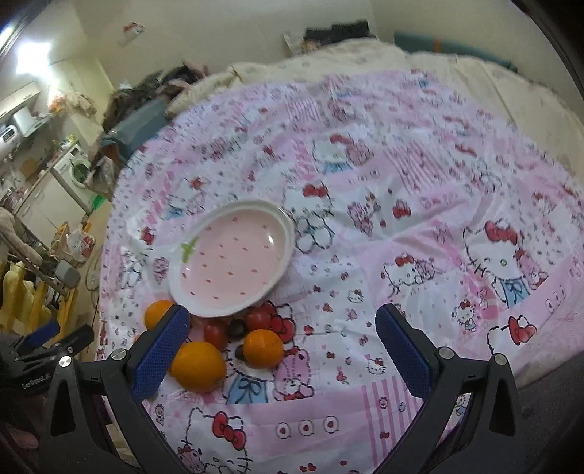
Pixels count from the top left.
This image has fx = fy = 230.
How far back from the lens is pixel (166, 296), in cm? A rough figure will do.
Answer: 31
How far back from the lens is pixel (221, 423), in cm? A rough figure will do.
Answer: 17
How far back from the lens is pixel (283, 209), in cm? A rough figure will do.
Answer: 35
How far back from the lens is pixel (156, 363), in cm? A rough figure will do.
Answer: 7
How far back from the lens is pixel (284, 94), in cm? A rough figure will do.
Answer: 66
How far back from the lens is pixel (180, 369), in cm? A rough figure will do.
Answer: 19
